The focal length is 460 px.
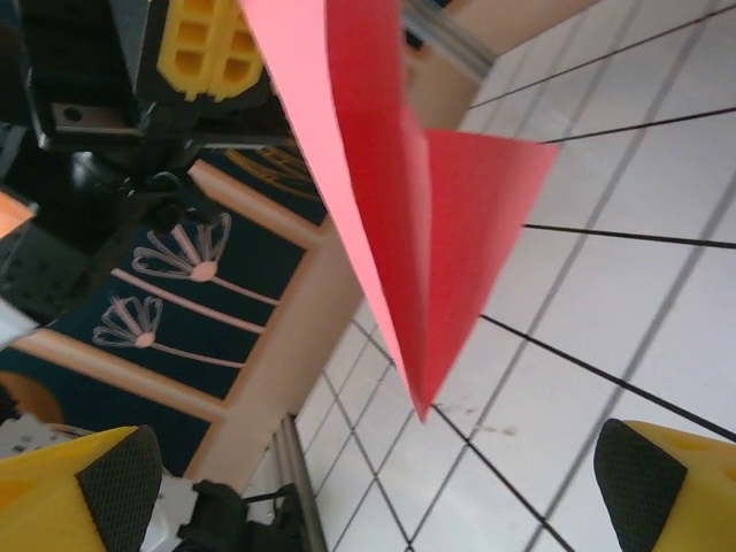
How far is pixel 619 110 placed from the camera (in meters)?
0.408

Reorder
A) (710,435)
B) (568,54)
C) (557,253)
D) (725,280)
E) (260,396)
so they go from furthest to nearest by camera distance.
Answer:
(260,396), (568,54), (557,253), (725,280), (710,435)

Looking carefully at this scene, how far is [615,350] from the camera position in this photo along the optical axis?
296 millimetres

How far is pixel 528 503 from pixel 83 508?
295mm

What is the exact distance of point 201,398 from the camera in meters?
0.785

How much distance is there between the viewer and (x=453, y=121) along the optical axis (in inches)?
31.81

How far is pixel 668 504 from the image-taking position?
2.80 inches

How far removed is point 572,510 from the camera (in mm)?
270

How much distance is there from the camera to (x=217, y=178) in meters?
0.737

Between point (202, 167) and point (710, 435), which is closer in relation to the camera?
point (710, 435)

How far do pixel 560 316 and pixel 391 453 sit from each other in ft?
0.743

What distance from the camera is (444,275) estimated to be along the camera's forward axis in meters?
0.103

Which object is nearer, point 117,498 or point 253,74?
point 117,498

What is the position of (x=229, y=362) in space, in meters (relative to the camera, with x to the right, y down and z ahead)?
(-0.239, 0.142, 0.786)

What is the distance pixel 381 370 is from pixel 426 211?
0.499 meters

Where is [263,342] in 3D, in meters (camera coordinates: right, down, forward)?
(-0.180, 0.106, 0.791)

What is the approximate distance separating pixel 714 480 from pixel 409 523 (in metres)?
0.372

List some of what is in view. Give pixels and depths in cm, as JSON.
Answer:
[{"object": "plane", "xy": [391, 230], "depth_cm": 9.5}]
